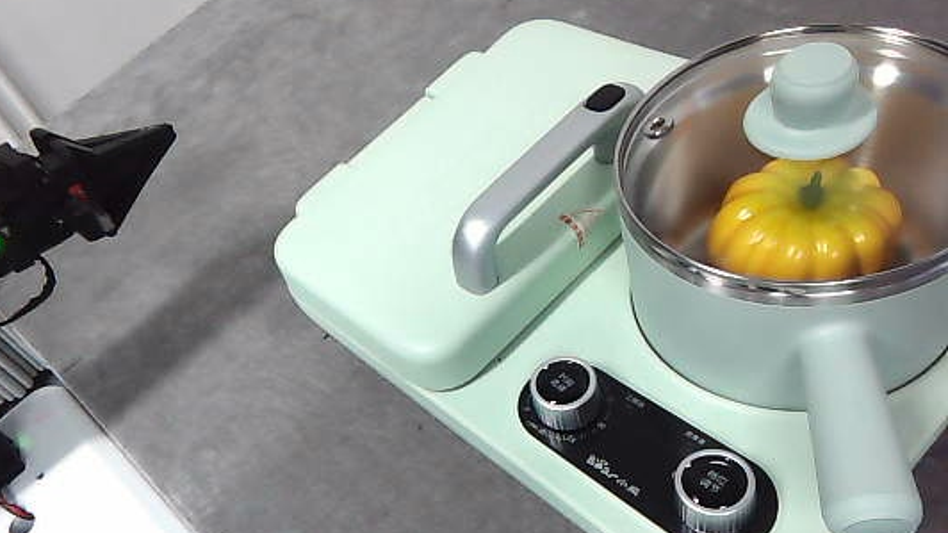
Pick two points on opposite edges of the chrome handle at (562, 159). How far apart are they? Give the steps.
Physical size ≈ 13.4 cm
Opposite edges: (457, 274), (631, 85)
Size in the image = √((631 - 457)² + (274 - 85)²) = 257 px
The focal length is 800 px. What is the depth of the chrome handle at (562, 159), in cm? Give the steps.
Distance = focal length · physical size / size in the image = 800 · 13.4 / 257 = 41.7 cm
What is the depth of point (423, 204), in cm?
47.4
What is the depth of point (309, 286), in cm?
47.5
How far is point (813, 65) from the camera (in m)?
0.312
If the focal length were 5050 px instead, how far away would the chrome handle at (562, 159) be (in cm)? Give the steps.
Distance = focal length · physical size / size in the image = 5050 · 13.4 / 257 = 263.3 cm
